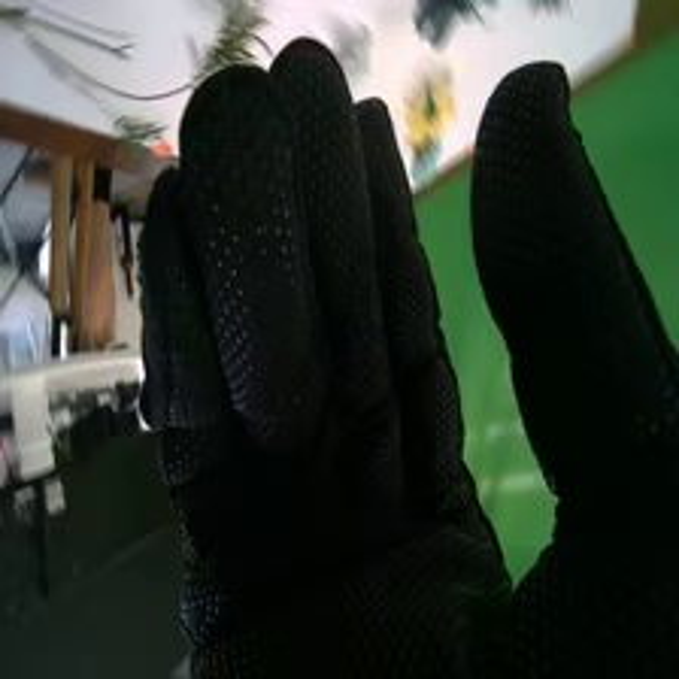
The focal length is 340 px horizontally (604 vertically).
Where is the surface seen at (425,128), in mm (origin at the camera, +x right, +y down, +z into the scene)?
(82, -115, 336)

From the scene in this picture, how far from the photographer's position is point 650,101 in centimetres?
96.4

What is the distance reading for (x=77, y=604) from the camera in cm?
71.2

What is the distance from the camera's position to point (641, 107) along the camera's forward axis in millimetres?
973

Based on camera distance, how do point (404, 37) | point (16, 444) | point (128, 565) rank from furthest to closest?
1. point (128, 565)
2. point (16, 444)
3. point (404, 37)

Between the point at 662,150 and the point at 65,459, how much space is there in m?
1.576

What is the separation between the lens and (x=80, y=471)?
75.6 cm

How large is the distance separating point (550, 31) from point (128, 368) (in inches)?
34.89

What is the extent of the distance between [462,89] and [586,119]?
0.999 metres

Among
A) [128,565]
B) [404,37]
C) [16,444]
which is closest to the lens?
[404,37]

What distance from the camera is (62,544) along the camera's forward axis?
707 millimetres

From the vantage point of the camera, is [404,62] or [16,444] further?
[16,444]

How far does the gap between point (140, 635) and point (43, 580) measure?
21.4 cm

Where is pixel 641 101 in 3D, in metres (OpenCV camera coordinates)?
(0.854, -0.379, 0.973)

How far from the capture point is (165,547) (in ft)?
2.915

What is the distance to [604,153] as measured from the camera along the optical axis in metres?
1.013

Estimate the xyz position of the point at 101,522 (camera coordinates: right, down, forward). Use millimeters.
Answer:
(-550, 239, 773)

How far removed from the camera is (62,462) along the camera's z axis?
0.729 metres

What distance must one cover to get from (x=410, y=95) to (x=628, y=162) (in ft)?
3.451

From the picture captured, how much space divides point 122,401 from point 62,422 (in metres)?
0.162

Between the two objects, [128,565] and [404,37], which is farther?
[128,565]

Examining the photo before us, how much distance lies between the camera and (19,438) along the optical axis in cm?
57.2
